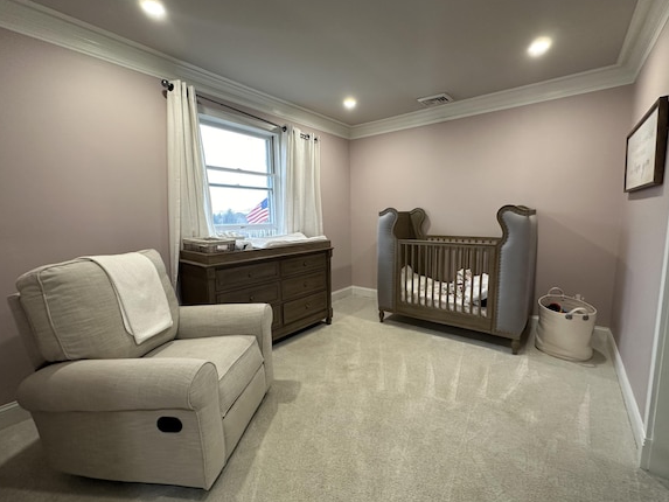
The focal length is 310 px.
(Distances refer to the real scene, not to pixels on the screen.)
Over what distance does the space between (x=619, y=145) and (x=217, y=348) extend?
3381 millimetres

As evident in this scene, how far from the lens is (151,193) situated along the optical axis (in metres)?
2.35

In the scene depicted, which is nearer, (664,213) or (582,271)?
(664,213)

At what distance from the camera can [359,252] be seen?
4.29 meters

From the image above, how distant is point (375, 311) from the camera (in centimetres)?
367

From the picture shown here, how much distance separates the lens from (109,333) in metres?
1.45

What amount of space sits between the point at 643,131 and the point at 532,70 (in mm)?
1073

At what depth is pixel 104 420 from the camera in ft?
4.16

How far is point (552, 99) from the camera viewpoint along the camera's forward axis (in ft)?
9.06

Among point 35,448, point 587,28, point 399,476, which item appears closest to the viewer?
point 399,476

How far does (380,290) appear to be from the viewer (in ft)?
10.6

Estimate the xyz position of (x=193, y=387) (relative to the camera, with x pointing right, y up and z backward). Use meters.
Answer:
(-0.53, -0.51, -1.18)

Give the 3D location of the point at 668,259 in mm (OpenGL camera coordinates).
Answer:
(1374, -37, -1233)

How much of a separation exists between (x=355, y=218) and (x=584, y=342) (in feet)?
9.14

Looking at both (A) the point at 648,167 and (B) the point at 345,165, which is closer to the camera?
(A) the point at 648,167

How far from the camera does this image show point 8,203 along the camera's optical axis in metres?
1.78

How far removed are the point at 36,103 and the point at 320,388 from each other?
7.97 feet

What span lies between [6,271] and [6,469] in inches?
39.8

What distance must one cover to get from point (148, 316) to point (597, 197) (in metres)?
3.50

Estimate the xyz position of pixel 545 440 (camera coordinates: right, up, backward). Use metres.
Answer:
(1.08, -0.97, -1.54)

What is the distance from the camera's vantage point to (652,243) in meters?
1.58

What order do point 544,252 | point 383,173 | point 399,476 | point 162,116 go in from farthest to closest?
point 383,173 > point 544,252 > point 162,116 > point 399,476

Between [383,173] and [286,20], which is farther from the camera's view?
[383,173]
